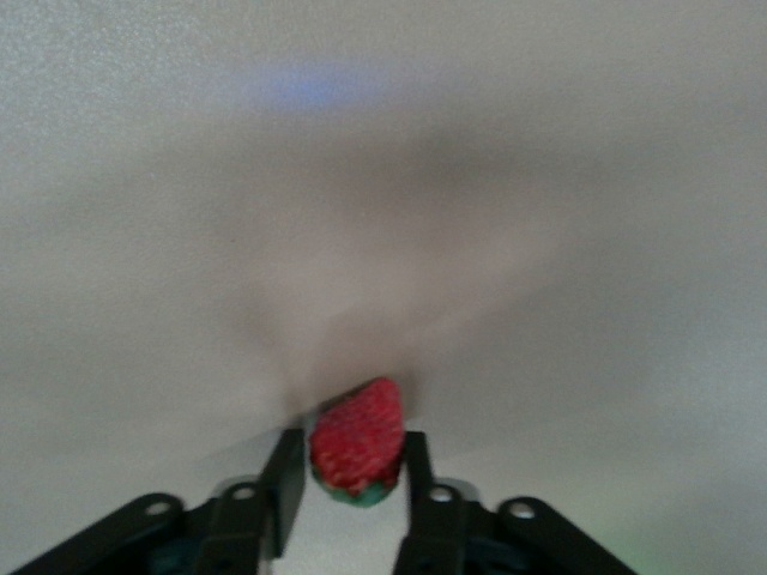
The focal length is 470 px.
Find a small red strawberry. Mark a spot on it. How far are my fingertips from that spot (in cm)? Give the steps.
Where the fingertips would meet: at (356, 458), depth ≈ 16.4 cm
Small red strawberry: at (357, 437), depth ≈ 13.8 cm
Forward = object depth − fingertip depth = 13.8 − 16.4 = -2.6 cm
Right of the fingertips ≈ 0.2 cm
Down from the fingertips ≈ -1.6 cm
Total distance = √(forward² + right² + down²) = √((-2.6)² + 0.2² + (-1.6)²) = 3.1 cm
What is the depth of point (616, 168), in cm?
13.6
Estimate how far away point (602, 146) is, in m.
0.13
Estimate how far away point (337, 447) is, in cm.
13.6
